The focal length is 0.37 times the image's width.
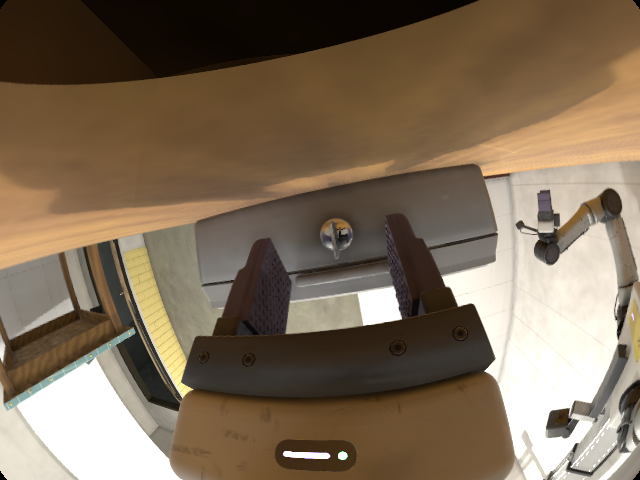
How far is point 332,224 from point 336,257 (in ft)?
0.062

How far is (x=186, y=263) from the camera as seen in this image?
67.61 inches

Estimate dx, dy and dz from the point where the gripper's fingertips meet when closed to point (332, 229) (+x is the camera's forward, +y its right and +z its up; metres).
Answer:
(0.002, 0.000, 0.013)

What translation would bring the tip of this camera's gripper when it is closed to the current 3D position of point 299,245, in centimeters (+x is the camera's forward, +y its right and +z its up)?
(3.6, -2.2, 0.3)

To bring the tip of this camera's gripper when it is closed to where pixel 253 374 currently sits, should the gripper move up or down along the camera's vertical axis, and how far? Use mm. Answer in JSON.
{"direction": "down", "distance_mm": 31}

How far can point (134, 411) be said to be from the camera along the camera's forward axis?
5.757 feet

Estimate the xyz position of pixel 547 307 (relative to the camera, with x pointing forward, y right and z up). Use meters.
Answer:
(0.966, 1.435, -0.426)

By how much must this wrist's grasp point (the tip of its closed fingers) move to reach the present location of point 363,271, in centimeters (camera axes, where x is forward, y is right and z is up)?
(2.5, 2.2, -1.4)

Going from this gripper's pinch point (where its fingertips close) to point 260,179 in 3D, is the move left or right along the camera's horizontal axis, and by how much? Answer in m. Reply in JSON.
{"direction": "left", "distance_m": 0.026}

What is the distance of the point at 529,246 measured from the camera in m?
1.152

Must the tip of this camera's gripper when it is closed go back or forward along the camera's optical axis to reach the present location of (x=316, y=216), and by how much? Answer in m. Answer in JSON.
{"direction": "forward", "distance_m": 0.033}

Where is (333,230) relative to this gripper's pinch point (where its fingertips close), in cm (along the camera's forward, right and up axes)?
(0.3, 0.0, 1.3)

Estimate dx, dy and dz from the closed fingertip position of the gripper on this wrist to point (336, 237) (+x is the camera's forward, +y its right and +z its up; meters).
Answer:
(0.013, 0.003, 0.009)

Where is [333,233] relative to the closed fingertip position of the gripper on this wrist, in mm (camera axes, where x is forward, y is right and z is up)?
(2, 0, 11)

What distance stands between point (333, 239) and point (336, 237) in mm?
11

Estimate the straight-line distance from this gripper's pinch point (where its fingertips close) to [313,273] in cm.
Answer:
3.9

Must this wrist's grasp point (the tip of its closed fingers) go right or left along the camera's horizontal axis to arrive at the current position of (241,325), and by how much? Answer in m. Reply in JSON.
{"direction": "left", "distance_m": 0.037}

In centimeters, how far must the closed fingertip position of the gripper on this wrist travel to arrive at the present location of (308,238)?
3.9

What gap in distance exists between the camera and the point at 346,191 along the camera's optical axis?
0.159m
